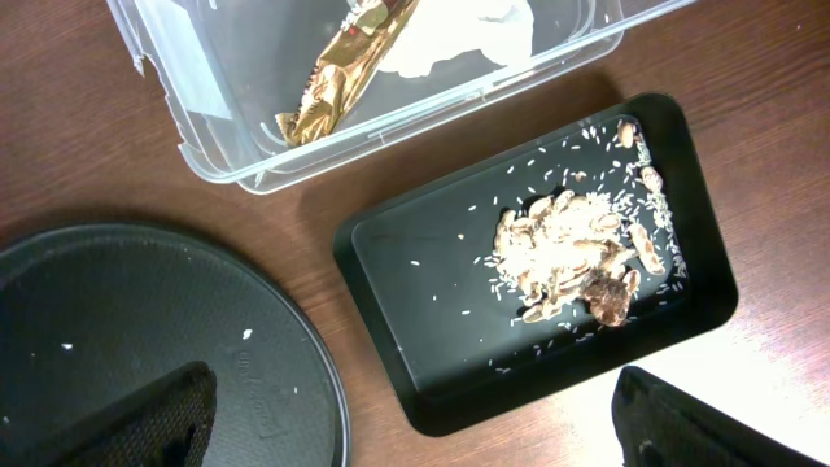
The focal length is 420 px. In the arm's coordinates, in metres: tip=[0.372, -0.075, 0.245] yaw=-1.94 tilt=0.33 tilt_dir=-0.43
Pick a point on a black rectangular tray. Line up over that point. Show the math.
Black rectangular tray: at (448, 349)
Going straight down, the gripper lands at: (406, 243)
Error right in the image: about 0.036 m
Error up in the image: about -0.091 m
Image right, in the arm's axes = (cos(yaw), sin(yaw)) = (cos(-1.94), sin(-1.94)) = (-0.361, -0.933)
Image up, in the arm's axes = (-sin(yaw), cos(yaw)) = (0.933, -0.361)
Move = error right * image right + error up * image up = 0.036 * (-0.361, -0.933) + (-0.091) * (0.933, -0.361) = (-0.098, -0.001) m
New position = tip + move = (0.372, -0.075) + (-0.098, -0.001) = (0.274, -0.076) m
Distance to move = sqrt((-0.098)^2 + (-0.001)^2) = 0.098 m
Lined up to begin with (within 0.02 m)? 0.098 >= 0.02, so no
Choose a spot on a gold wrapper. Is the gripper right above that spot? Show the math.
Gold wrapper: at (355, 51)
Going straight down, the gripper lands at: (406, 243)
Error right in the image: about -0.035 m
Error up in the image: about 0.135 m
Image right, in the arm's axes = (cos(yaw), sin(yaw)) = (cos(-1.94), sin(-1.94)) = (-0.361, -0.933)
Image up, in the arm's axes = (-sin(yaw), cos(yaw)) = (0.933, -0.361)
Move = error right * image right + error up * image up = -0.035 * (-0.361, -0.933) + 0.135 * (0.933, -0.361) = (0.139, -0.016) m
New position = tip + move = (0.372, -0.075) + (0.139, -0.016) = (0.511, -0.091) m
Distance to move = sqrt(0.139^2 + (-0.016)^2) = 0.140 m
Lined up (within 0.02 m)? 0.140 >= 0.02, so no
